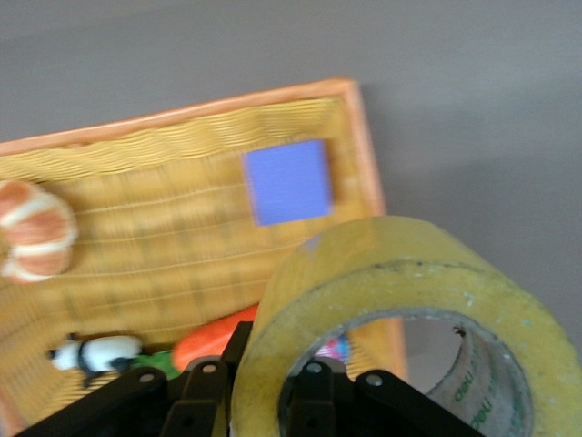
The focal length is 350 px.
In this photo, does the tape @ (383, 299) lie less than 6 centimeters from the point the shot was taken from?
No.

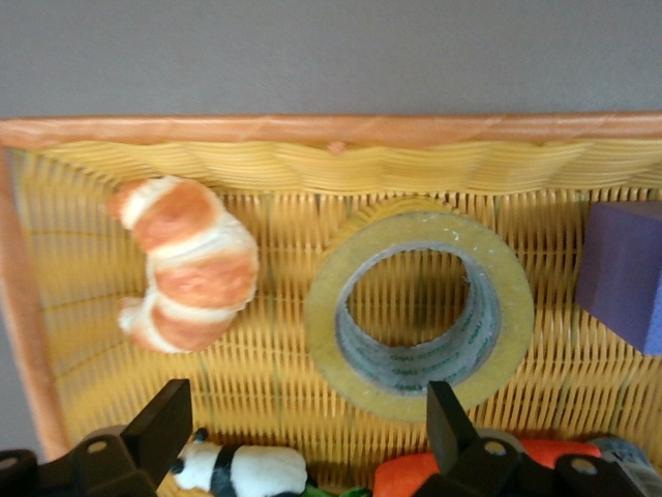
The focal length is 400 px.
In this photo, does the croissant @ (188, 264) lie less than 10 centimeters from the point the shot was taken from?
No.

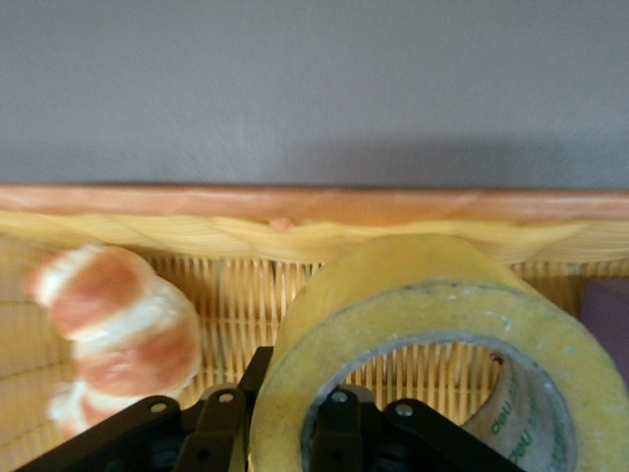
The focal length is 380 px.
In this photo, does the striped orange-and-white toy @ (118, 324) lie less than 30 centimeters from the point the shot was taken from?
Yes.

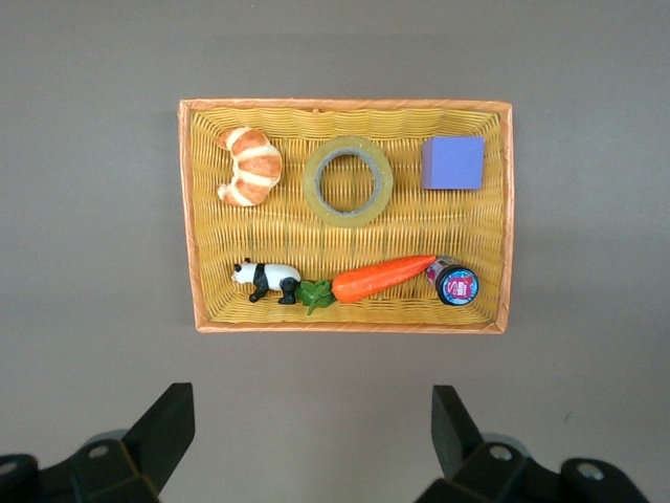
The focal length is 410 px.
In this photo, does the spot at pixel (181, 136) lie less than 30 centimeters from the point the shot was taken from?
No.

